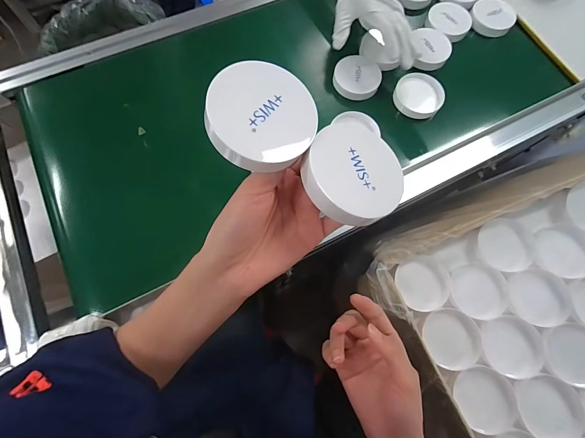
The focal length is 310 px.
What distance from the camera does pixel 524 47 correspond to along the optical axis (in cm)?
55.3

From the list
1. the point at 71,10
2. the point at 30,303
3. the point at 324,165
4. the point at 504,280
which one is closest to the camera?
the point at 324,165

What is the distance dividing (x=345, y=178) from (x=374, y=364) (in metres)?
0.208

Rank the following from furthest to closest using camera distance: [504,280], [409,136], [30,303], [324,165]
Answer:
1. [409,136]
2. [504,280]
3. [30,303]
4. [324,165]

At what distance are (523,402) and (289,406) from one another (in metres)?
0.301

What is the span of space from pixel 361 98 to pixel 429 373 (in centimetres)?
41.1

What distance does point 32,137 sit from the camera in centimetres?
48.3

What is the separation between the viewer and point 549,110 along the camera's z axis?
541 millimetres

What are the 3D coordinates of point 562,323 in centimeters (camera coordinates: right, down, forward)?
(36.3, 13.9, 43.2)

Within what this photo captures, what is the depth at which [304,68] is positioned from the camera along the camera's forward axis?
584 millimetres

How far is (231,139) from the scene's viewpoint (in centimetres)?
19.7

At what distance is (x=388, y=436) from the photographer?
30.1 cm

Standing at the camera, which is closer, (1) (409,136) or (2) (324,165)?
(2) (324,165)

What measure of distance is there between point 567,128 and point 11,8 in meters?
1.420

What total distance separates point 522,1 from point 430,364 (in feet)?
2.205

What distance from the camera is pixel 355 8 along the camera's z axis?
1.504ft

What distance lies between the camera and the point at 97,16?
37.41 inches

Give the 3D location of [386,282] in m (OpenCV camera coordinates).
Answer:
(0.126, 0.084, 0.425)

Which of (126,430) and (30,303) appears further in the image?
(30,303)

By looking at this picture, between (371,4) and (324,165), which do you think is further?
(371,4)

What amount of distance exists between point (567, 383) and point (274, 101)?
49.9 cm

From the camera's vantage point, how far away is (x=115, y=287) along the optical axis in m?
0.448

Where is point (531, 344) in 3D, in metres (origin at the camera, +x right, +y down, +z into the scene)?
(0.325, 0.169, 0.438)
